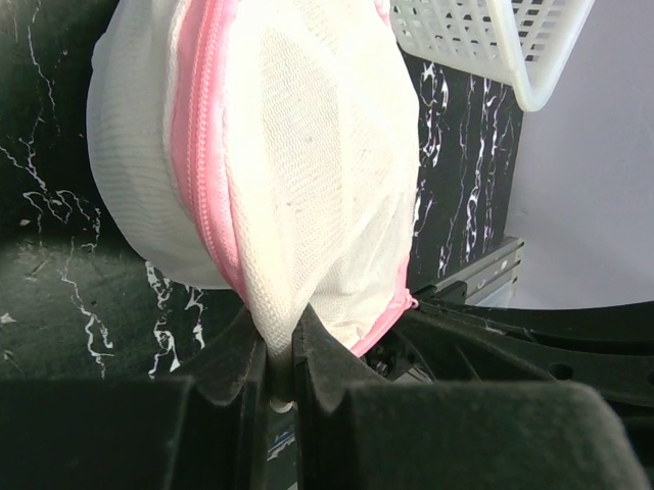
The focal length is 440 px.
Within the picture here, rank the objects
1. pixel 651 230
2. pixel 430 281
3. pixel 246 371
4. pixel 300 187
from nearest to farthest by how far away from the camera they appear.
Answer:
pixel 246 371, pixel 300 187, pixel 430 281, pixel 651 230

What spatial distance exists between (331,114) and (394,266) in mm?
77

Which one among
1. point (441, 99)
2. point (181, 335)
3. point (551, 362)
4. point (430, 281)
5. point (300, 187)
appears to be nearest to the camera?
point (300, 187)

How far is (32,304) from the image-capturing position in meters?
0.184

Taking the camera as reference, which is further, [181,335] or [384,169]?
[181,335]

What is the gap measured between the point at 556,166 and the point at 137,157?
0.619 m

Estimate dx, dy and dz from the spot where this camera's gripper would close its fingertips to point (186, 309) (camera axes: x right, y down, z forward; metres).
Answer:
(-0.066, 0.018, 0.101)

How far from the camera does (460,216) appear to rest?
0.509 m

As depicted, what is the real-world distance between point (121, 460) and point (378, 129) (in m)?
0.157

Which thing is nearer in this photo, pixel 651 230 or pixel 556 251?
pixel 651 230

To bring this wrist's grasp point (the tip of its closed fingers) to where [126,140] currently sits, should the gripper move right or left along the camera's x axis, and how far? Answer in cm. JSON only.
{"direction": "left", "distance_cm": 4.0}

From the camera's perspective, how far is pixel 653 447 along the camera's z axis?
0.189m

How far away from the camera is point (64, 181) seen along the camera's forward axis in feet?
0.601

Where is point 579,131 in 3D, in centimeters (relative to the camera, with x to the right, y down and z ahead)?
(32.0, -14.5, 59.0)

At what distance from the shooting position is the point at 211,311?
26.4cm

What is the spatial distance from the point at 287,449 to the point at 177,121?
324 mm

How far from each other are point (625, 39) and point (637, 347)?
49.3 cm

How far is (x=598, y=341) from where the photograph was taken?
20.1 cm

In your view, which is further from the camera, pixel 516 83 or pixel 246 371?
pixel 516 83

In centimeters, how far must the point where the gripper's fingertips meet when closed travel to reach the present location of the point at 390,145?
7.6

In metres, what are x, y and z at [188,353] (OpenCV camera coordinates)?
(-0.083, 0.065, 0.258)

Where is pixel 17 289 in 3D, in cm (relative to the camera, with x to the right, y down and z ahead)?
(-13.4, 1.9, 17.8)

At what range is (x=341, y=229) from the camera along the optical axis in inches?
6.24

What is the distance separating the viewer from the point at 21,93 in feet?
0.537

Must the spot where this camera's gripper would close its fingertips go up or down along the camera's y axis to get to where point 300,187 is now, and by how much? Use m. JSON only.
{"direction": "up", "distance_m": 0.037}

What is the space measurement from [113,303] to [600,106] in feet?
1.975

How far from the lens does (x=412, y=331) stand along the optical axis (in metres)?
0.223
